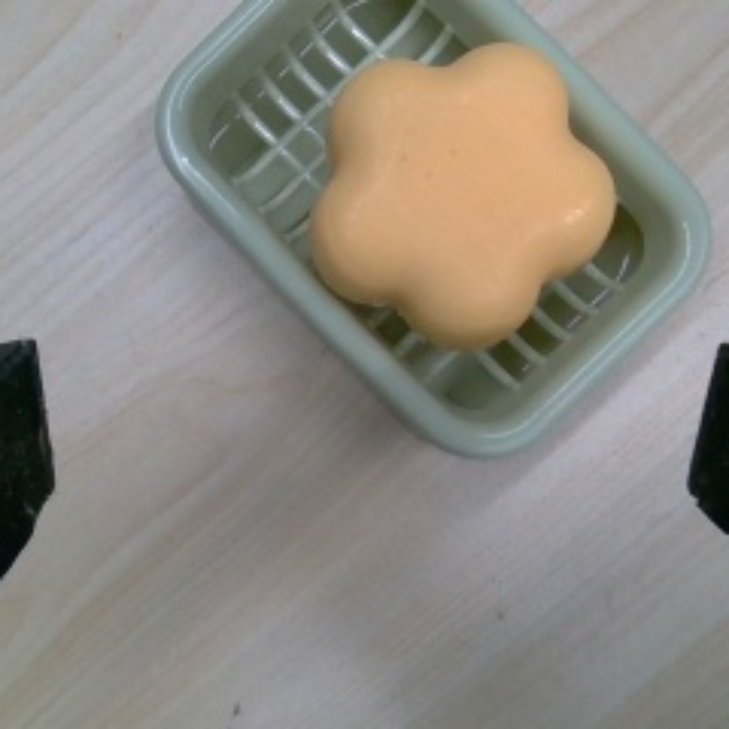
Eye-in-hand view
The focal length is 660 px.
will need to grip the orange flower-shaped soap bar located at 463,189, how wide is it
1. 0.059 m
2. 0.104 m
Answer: 1
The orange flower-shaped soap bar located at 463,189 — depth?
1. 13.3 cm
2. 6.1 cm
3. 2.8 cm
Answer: 1
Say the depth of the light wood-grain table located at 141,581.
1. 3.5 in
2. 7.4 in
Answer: 2
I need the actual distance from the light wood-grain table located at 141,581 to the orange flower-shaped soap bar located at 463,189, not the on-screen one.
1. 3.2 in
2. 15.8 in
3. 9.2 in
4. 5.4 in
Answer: 4
